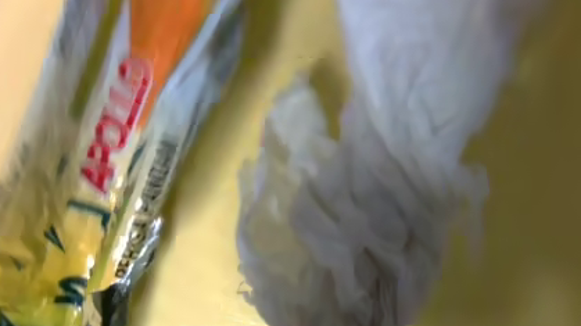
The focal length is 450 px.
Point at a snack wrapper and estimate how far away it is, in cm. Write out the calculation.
Position in the image: (146, 47)
Edges: (18, 144), (162, 203)
Apparent span = √((162 - 18)² + (203 - 144)²) = 156 px
Actual span ≈ 3.5 cm
Distance from the camera = focal length × actual span / apparent span = 450 × 3.5 / 156 = 10.1 cm
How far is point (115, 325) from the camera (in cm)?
11.5
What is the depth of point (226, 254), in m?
0.115
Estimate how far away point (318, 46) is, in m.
0.104
